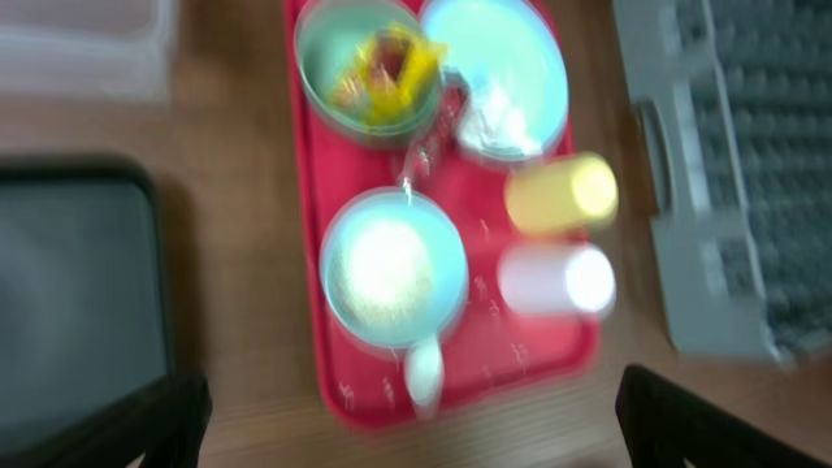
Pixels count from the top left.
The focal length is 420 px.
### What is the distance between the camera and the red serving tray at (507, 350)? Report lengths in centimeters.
41.2

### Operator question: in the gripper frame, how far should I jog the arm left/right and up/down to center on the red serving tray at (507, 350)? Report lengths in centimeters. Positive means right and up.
(8.9, -20.9)

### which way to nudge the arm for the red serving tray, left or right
right

